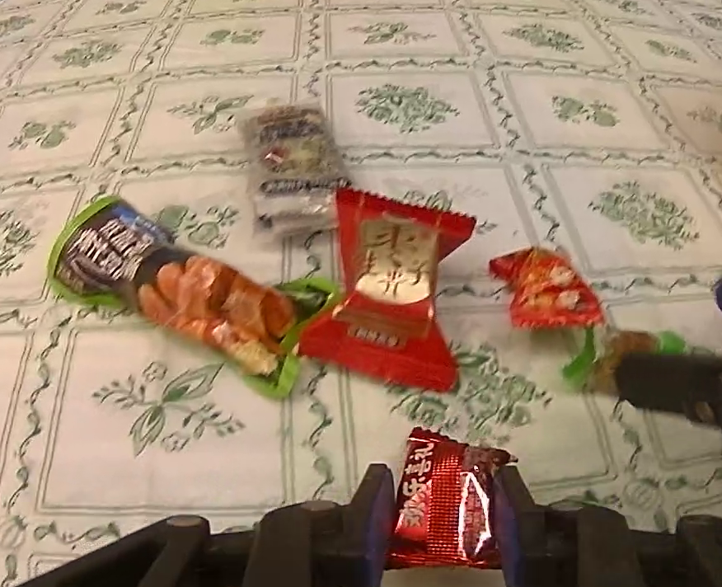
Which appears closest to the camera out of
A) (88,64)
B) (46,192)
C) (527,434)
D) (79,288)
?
(527,434)

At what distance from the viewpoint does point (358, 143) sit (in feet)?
0.940

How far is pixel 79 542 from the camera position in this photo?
0.158 metres

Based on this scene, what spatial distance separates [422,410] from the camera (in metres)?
0.191

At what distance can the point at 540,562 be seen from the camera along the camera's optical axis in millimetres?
89

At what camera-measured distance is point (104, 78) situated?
1.081ft

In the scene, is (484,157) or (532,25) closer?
(484,157)

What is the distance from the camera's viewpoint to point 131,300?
20.4 centimetres

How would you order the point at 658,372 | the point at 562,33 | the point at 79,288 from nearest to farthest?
1. the point at 658,372
2. the point at 79,288
3. the point at 562,33

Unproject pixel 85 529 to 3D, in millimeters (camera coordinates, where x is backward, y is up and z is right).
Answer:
(-161, -68, -84)

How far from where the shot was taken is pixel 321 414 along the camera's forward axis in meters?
0.190

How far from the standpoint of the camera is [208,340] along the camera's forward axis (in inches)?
7.67

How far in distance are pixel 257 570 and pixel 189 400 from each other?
0.120 metres

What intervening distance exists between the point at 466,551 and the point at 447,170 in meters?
0.185

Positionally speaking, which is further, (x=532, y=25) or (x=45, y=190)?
(x=532, y=25)

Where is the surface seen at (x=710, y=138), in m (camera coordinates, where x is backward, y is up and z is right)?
(-0.303, 0.092, 0.196)

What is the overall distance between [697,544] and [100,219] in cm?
21.8

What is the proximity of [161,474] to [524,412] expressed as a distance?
0.116 meters

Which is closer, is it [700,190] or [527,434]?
[527,434]

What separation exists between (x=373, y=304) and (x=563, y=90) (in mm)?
213

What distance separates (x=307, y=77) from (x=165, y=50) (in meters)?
0.100

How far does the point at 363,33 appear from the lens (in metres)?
0.362

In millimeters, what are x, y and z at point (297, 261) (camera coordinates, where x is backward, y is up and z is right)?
(-233, 12, -24)
